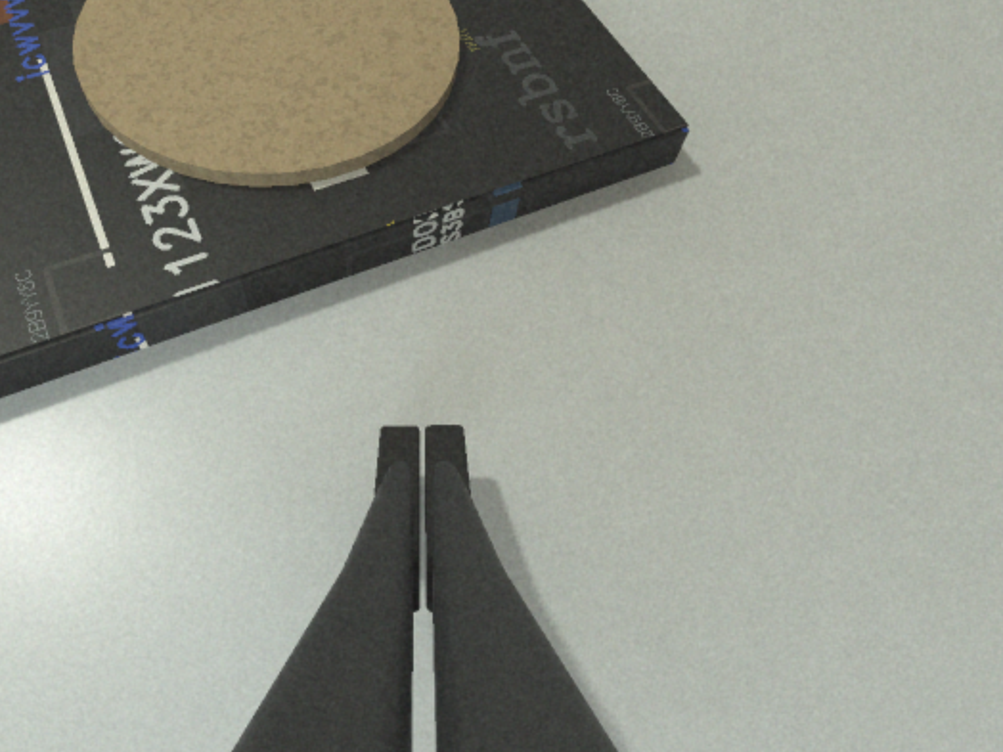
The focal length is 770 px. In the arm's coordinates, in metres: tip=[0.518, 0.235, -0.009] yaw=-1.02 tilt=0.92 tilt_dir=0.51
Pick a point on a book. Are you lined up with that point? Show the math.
Book: pixel (100, 240)
Where the gripper would land if lowered vertically: (419, 469)
Offset right in the picture ~ -0.064 m
Offset up in the picture ~ 0.043 m
Picture right, in the arm's axes = (cos(yaw), sin(yaw)) = (cos(-1.02), sin(-1.02)) = (0.523, -0.852)
Picture up, in the arm's axes = (-sin(yaw), cos(yaw)) = (0.852, 0.523)
Move = offset right * picture right + offset up * picture up = -0.064 * (0.523, -0.852) + 0.043 * (0.852, 0.523) = (0.003, 0.077) m
Target = tip + move = (0.518, 0.235) + (0.003, 0.077) = (0.521, 0.312) m
Distance to move = sqrt(0.003**2 + 0.077**2) = 0.077 m
Lined up (within 0.02 m)? 0.077 >= 0.02, so no
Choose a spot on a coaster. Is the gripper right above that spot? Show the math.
Coaster: pixel (267, 50)
Where the gripper would land if lowered vertically: (419, 469)
Offset right in the picture ~ -0.035 m
Offset up in the picture ~ 0.096 m
Picture right, in the arm's axes = (cos(yaw), sin(yaw)) = (cos(-1.02), sin(-1.02)) = (0.523, -0.852)
Picture up, in the arm's axes = (-sin(yaw), cos(yaw)) = (0.852, 0.523)
Move = offset right * picture right + offset up * picture up = -0.035 * (0.523, -0.852) + 0.096 * (0.852, 0.523) = (0.063, 0.080) m
Target = tip + move = (0.518, 0.235) + (0.063, 0.080) = (0.581, 0.315) m
Distance to move = sqrt(0.063**2 + 0.080**2) = 0.102 m
Lined up (within 0.02 m)? 0.102 >= 0.02, so no
